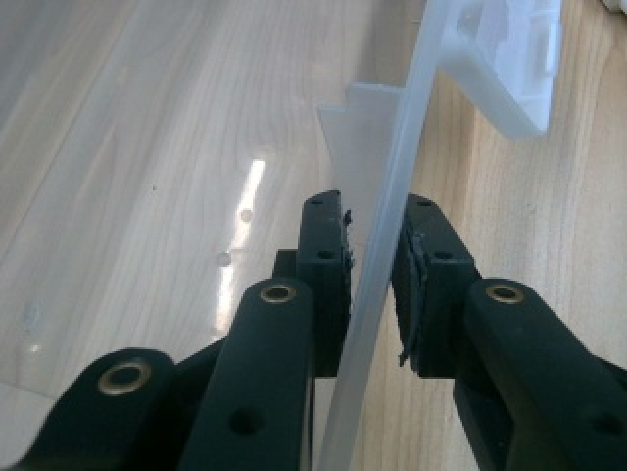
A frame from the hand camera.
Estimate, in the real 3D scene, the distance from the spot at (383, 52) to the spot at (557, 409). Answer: ~19.8 cm.
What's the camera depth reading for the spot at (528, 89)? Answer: ~12.3 cm.
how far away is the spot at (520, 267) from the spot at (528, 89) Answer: ~7.2 cm.
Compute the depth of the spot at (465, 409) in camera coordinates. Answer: ~7.5 cm.
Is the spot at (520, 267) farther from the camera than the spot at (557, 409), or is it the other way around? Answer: The spot at (520, 267).
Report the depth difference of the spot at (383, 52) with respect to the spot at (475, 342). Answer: ~14.1 cm.
